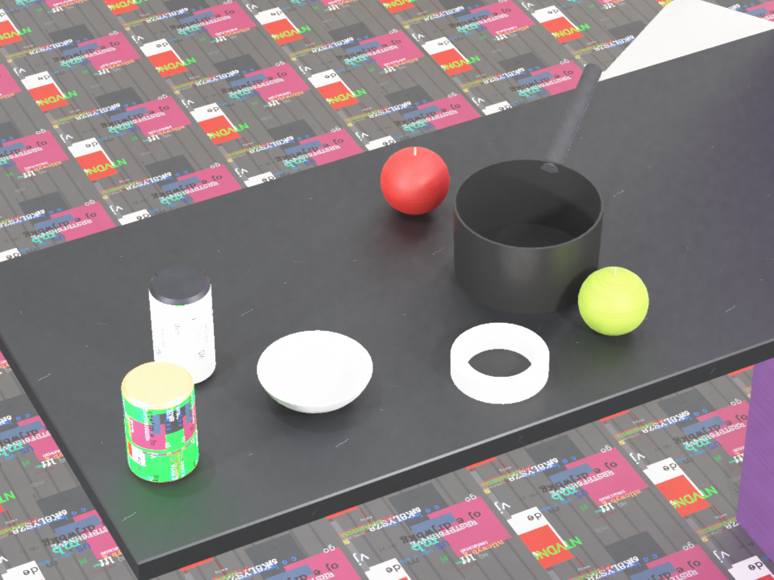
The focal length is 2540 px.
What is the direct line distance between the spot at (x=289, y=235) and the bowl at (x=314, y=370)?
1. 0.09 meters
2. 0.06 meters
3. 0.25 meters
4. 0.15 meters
3
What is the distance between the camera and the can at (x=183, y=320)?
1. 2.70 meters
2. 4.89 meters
1
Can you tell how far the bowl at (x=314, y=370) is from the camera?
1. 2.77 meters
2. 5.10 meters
1
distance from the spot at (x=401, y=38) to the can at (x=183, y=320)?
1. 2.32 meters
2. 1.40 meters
1
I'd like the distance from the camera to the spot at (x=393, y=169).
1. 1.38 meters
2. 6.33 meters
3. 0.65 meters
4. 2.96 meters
4
